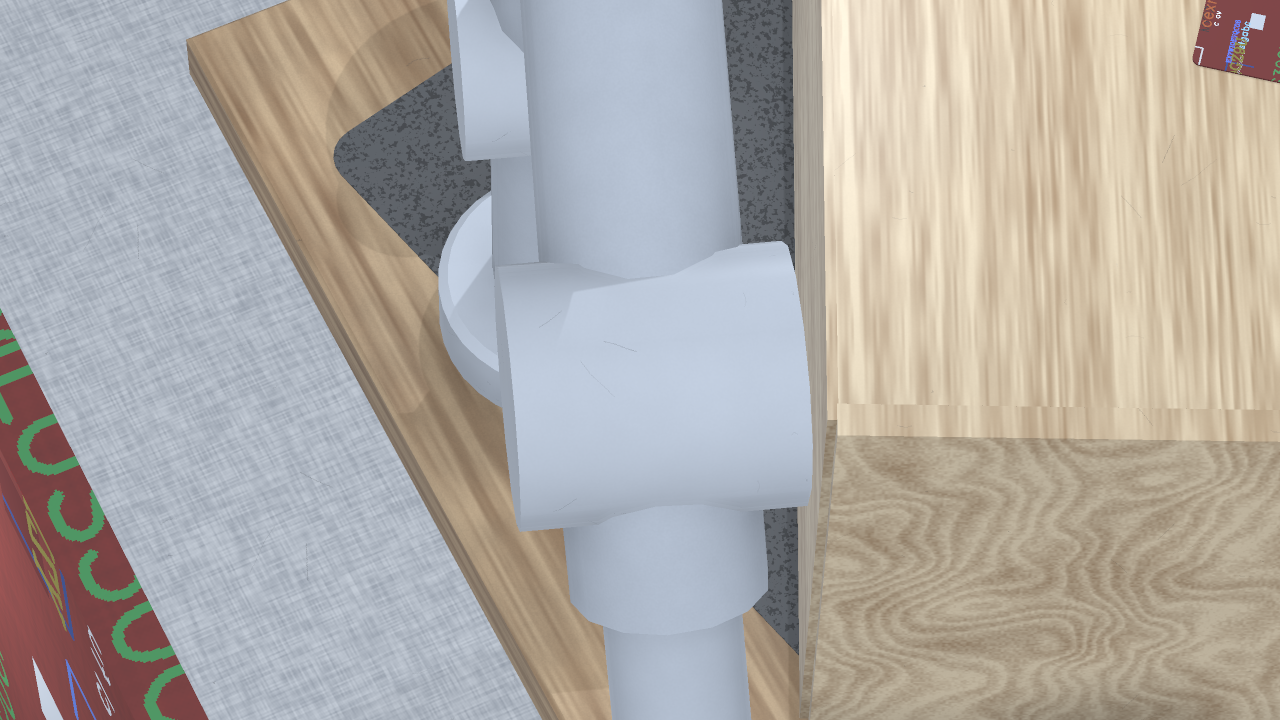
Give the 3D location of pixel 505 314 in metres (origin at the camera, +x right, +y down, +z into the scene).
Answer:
(-0.040, -0.014, 1.493)

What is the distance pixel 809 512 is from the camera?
191.4 cm

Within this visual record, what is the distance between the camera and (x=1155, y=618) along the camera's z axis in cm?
188.9

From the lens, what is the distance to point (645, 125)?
4.980 feet

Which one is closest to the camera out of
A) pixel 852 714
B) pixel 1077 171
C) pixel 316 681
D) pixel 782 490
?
pixel 782 490

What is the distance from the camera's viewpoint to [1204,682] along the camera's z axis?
1.932 m

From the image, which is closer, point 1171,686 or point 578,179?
point 578,179

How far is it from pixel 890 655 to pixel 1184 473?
17.1 cm

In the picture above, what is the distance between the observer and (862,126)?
1847 mm

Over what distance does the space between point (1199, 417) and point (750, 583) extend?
0.299 m

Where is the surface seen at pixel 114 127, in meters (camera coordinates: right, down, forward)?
(-0.316, -0.140, 3.004)

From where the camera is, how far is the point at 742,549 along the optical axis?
1530 mm

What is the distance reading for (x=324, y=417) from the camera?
9.512 feet

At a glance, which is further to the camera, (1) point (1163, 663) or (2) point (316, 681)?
(2) point (316, 681)

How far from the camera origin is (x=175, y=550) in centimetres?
285.1

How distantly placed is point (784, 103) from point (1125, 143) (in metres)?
0.309

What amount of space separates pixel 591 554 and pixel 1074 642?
1.377 feet

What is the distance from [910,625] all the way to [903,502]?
9.3cm

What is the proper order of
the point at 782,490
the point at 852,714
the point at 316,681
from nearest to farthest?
the point at 782,490, the point at 852,714, the point at 316,681

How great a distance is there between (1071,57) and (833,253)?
127 millimetres

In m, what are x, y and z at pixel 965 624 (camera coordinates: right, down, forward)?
(0.124, 0.100, 1.894)

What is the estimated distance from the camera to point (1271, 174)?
1839 millimetres
